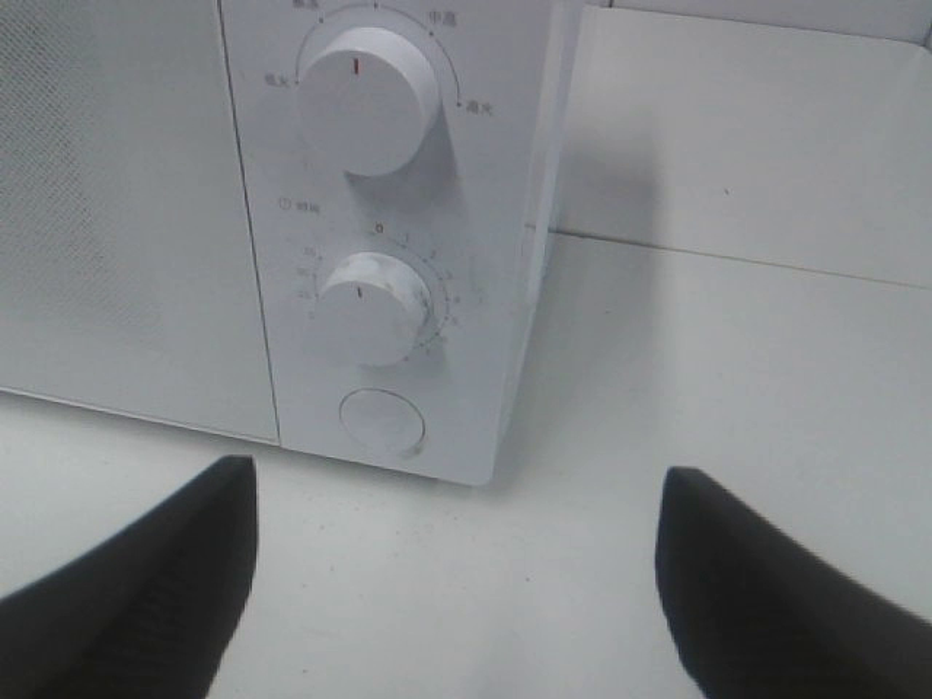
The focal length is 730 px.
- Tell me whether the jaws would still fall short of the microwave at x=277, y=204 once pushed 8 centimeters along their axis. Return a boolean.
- True
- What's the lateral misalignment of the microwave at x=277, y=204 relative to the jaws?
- Left: 2.3 inches.
